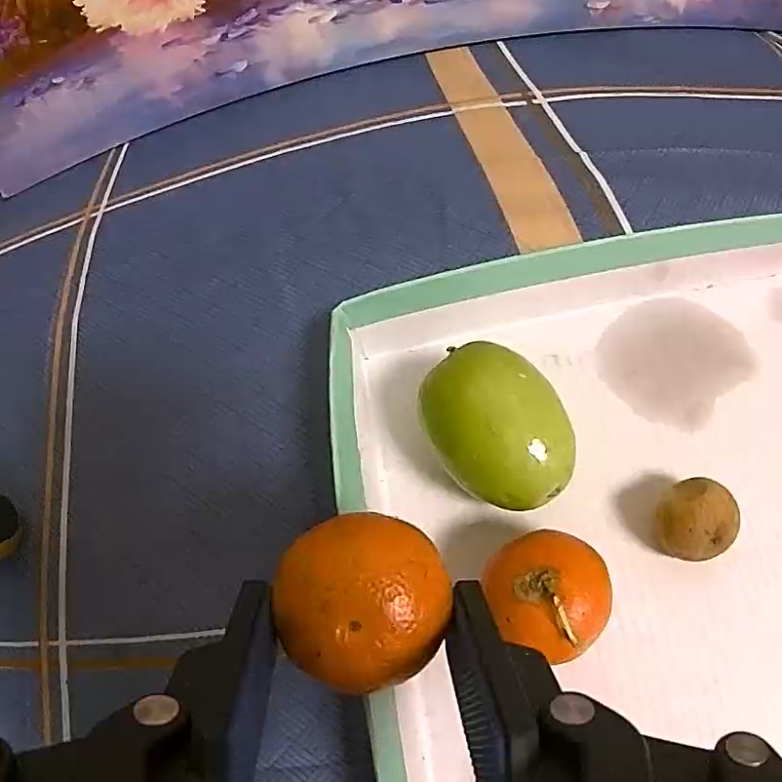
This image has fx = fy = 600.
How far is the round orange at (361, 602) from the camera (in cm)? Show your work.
Actual size ≈ 3.3 cm
Edges: (325, 520), (397, 683)
Size in pixels = √((397 - 325)² + (683 - 520)²) = 178 px
Depth = focal length × actual size / size in pixels = 600 × 3.3 / 178 = 11.1 cm
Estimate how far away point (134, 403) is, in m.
0.227
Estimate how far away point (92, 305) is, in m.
0.257
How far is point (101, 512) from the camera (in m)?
0.211
